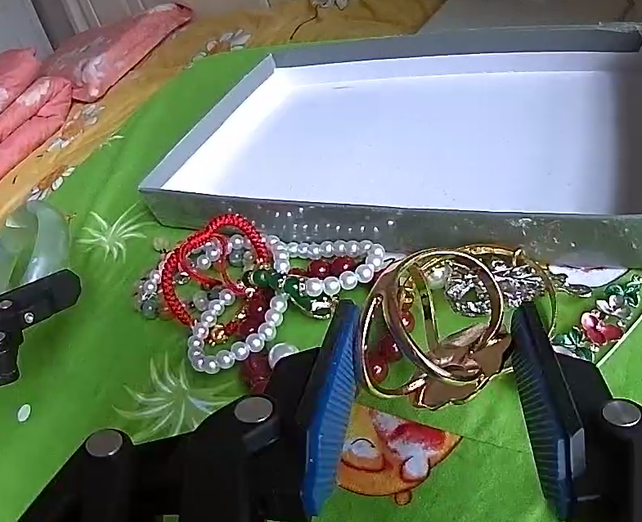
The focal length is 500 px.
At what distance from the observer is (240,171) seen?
13.03 inches

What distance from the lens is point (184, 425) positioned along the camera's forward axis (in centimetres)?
21.0

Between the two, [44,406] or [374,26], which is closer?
[44,406]

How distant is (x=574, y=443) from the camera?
0.07 metres

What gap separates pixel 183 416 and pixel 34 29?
2401 mm

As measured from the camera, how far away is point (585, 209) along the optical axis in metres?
0.20

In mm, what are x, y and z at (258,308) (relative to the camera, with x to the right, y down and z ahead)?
(-29, 22, 232)

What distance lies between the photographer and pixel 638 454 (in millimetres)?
58

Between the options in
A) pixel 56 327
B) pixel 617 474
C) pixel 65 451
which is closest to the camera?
pixel 617 474

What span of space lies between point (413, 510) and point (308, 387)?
94 mm

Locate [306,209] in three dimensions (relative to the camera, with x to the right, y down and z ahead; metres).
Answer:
(-0.007, -0.024, 0.237)

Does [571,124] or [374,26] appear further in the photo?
[374,26]

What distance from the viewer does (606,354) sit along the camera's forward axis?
15.8 cm

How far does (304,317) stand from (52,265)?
0.433 feet

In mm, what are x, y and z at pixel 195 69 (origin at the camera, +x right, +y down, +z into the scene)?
(-150, -208, 530)

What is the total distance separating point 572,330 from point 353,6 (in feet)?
3.01

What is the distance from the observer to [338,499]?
6.50 inches

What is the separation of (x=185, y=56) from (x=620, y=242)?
1197 millimetres

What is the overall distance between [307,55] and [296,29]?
66.3 centimetres

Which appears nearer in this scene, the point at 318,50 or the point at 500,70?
the point at 500,70

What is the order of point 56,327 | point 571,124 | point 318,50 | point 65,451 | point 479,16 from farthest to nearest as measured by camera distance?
point 479,16 > point 318,50 > point 56,327 > point 571,124 > point 65,451

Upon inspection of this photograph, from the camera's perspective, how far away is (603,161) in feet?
0.71

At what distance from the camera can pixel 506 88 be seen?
0.950 feet
